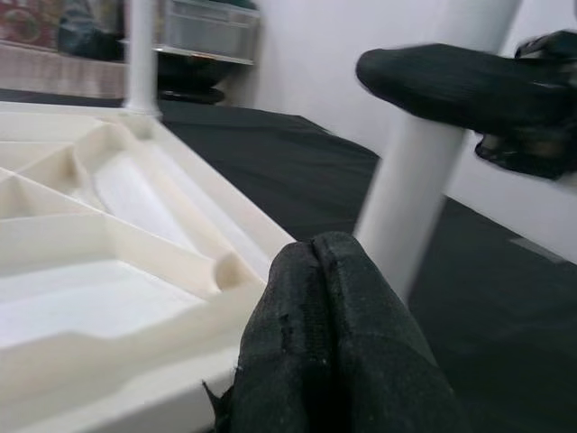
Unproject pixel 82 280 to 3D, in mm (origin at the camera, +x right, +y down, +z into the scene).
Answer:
(-138, 43, 233)

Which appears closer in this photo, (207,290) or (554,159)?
(554,159)

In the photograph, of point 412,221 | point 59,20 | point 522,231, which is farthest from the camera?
point 59,20

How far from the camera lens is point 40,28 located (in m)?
1.11

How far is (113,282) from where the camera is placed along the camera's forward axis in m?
0.24

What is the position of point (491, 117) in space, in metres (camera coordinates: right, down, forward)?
(0.070, -0.035, 0.132)

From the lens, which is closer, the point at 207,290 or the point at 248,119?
the point at 207,290

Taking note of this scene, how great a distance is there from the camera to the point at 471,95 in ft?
0.43

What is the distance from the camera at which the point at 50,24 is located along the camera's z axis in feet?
3.66

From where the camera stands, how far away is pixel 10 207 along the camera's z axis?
26.4cm

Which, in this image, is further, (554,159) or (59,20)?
(59,20)

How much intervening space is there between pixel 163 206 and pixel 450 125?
0.26m

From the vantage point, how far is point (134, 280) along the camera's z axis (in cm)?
24.0

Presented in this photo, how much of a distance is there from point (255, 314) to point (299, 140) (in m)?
0.73

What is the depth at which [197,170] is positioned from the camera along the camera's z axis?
0.38 meters

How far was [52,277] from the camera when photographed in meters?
0.23

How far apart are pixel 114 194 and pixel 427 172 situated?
0.947 feet

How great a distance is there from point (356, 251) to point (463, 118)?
0.09 metres

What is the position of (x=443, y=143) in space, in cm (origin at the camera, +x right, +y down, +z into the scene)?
(6.2, -3.0, 15.6)

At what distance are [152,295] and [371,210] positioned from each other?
5.74 inches

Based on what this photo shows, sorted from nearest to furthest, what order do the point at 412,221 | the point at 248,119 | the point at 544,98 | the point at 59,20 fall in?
the point at 544,98 → the point at 412,221 → the point at 248,119 → the point at 59,20

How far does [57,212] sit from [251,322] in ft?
0.85

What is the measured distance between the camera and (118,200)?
33.0cm
